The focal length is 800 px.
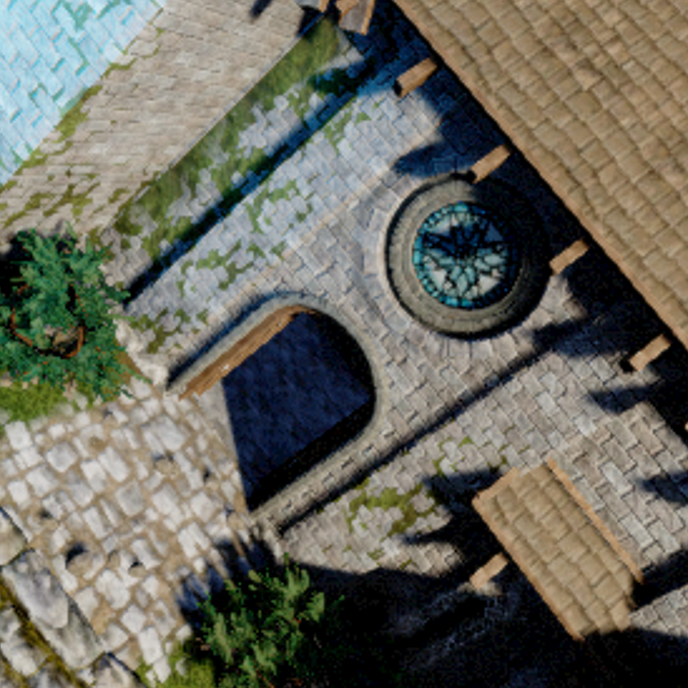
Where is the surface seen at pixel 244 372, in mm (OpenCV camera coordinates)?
(-1685, 412, 13397)

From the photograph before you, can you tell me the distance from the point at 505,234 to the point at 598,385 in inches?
79.5

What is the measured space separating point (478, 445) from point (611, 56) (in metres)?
4.83

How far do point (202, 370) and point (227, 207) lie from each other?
7.59 feet

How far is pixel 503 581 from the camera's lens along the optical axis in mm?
10465

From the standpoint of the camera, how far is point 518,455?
32.7 feet

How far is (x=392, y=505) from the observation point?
10636mm

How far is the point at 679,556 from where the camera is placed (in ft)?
32.2

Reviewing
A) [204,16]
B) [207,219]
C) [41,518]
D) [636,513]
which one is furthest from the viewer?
[207,219]

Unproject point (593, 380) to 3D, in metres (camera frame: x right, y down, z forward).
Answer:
(2.79, 0.35, 9.47)

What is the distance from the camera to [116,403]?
10.7 metres

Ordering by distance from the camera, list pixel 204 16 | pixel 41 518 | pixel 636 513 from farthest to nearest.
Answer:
pixel 636 513, pixel 41 518, pixel 204 16

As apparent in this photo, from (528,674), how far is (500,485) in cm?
240

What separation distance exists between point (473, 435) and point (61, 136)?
592 cm

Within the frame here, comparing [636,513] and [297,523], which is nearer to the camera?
[636,513]

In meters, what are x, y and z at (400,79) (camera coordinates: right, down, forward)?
(0.63, -3.04, 8.89)

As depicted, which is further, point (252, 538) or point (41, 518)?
point (252, 538)

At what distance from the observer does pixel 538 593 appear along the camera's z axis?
9.90 meters

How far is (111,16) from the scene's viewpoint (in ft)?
24.4

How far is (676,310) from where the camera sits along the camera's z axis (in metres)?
8.81

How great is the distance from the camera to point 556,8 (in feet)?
29.9

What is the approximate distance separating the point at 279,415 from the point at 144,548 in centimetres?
409

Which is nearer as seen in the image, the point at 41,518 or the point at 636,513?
the point at 41,518
